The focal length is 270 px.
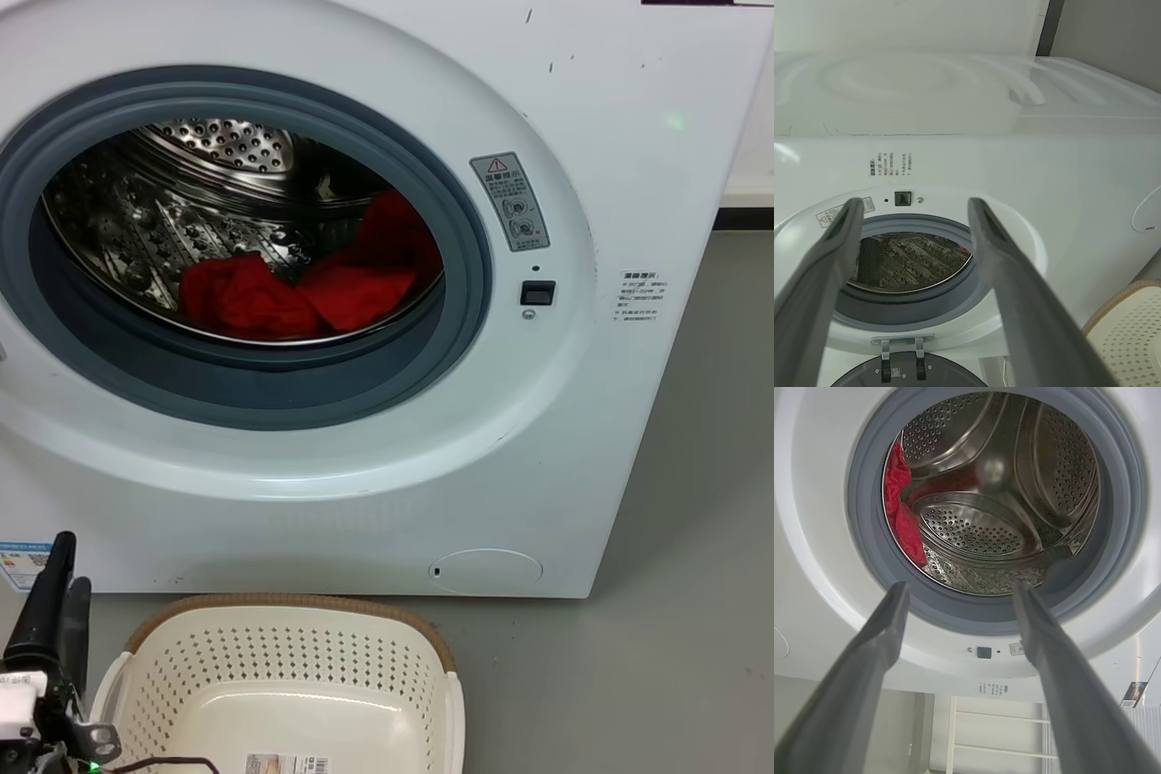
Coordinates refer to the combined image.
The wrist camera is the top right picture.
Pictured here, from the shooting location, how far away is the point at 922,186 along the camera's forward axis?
0.344 meters

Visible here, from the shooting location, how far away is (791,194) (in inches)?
11.03

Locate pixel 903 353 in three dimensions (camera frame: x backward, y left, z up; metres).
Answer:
(-0.578, 0.141, -0.359)

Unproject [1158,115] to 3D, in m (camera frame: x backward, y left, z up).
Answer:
(-0.435, -0.273, 0.113)

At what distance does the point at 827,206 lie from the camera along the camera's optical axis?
1.069 ft

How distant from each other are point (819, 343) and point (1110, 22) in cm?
80.3

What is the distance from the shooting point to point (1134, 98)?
0.500m

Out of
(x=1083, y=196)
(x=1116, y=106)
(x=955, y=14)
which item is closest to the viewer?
(x=1083, y=196)

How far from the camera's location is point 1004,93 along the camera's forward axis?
0.450 m

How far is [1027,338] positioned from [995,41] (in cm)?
89.0

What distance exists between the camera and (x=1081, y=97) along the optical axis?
46.9 centimetres

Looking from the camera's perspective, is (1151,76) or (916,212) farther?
(1151,76)

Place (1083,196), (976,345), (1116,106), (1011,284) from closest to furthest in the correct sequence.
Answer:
(1011,284) < (1083,196) < (1116,106) < (976,345)

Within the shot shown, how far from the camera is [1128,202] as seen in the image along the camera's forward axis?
43.3cm

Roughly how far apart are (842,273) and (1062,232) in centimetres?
40.4

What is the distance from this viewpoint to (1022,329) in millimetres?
70

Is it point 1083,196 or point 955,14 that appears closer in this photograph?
point 1083,196

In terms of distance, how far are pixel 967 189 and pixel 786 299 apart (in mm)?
285

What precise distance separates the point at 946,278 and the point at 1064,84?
1.592 feet

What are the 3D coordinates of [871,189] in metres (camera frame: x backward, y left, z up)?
(-0.327, 0.123, 0.005)

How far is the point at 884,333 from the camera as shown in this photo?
56.9cm

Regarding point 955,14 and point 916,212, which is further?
point 955,14

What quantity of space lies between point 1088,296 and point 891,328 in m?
0.415
